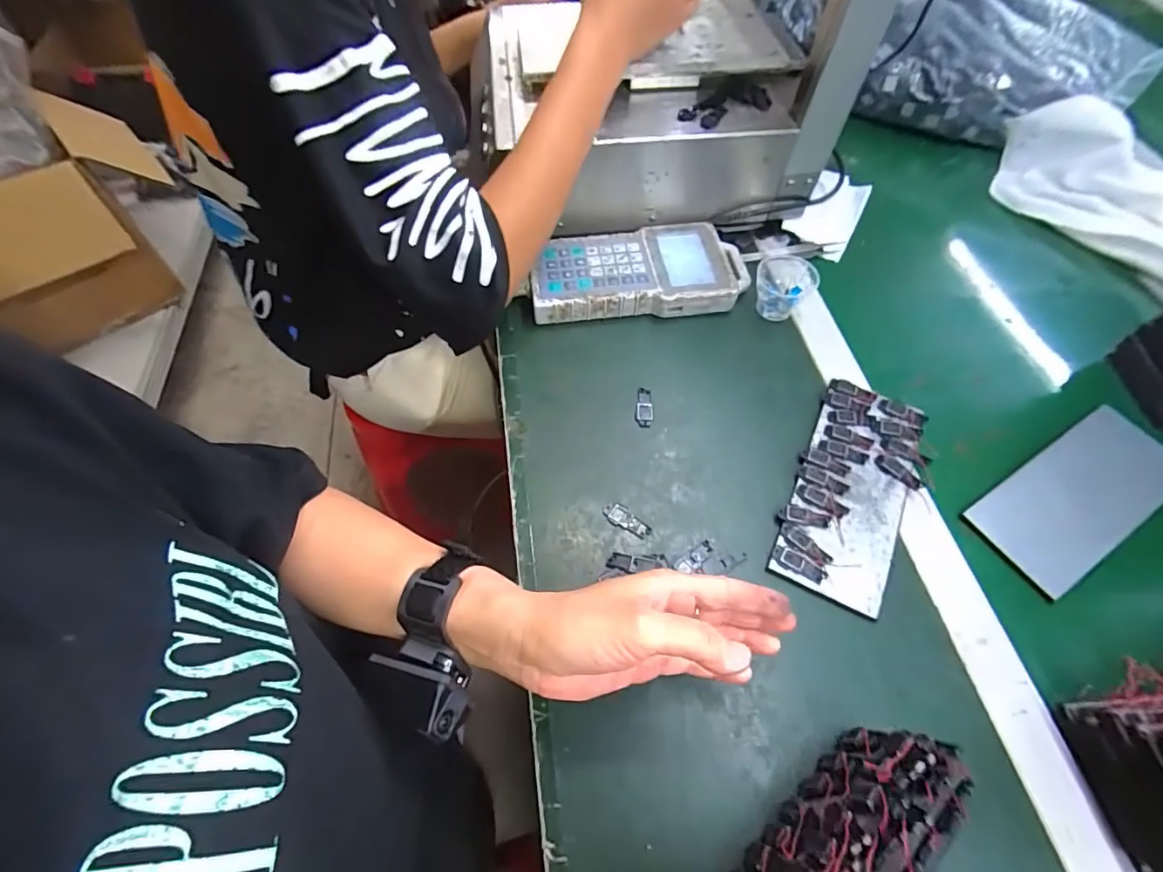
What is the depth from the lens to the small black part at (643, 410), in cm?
44.9
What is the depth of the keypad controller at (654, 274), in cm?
51.4
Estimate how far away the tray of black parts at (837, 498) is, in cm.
40.4
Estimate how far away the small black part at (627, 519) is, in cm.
39.6
